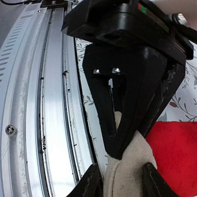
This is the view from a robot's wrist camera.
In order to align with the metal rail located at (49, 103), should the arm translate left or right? left
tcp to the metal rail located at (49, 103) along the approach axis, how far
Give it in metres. 0.055
